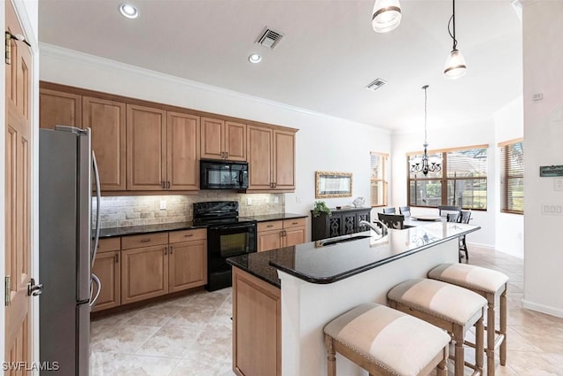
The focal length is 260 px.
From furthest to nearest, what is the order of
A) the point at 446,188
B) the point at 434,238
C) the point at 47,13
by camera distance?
the point at 446,188
the point at 47,13
the point at 434,238

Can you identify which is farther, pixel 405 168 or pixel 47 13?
pixel 405 168

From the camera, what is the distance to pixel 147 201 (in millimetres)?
3470

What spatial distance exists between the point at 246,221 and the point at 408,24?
334 cm

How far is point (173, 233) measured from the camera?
10.3 feet

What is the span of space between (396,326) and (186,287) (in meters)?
2.73

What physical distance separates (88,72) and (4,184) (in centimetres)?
295

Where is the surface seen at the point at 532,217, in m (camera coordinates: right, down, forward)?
(2.86, 0.33, 2.94)

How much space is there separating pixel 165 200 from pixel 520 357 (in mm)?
4054

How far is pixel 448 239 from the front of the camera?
1998 mm

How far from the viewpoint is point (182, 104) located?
3.84 meters

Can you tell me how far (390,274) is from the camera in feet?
5.99

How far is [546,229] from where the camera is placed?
9.37ft

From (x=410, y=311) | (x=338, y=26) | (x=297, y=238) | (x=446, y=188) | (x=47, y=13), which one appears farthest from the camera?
(x=446, y=188)

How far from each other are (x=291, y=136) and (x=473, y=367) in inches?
150

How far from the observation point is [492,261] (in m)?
4.83

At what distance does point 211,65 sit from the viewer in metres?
3.58

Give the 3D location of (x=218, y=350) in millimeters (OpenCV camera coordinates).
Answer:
(-546, 1403, 2223)

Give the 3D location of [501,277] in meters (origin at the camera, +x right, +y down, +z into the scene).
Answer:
(1.64, 0.66, 1.92)

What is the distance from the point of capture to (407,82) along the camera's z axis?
4715mm

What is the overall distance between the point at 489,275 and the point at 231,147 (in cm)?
329

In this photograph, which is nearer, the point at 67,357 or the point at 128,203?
the point at 67,357

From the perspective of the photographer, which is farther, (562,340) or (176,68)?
(176,68)
